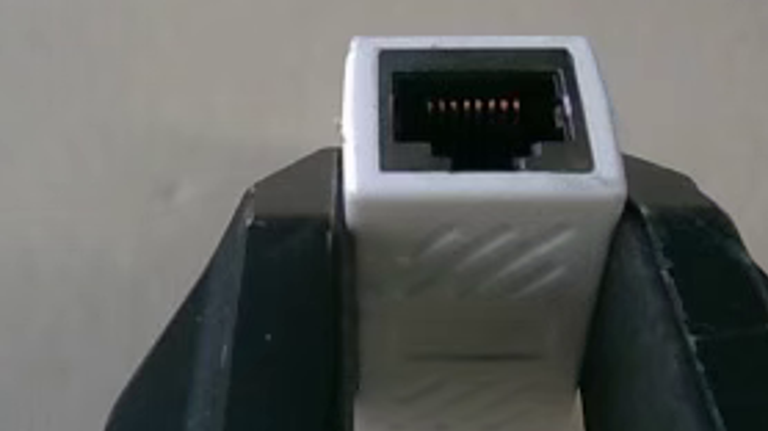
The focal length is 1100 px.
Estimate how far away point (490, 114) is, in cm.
8.8
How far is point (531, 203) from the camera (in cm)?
7.9
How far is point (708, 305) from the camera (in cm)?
7.0
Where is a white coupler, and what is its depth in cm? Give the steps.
Position in the image: (476, 211)
Opposite edges: (354, 241), (609, 241)
Size in the image = 609 − 354 = 255 px
Actual size ≈ 1.9 cm
Distance = focal length × actual size ÷ size in the image = 1100 × 1.9 ÷ 255 = 8.2 cm
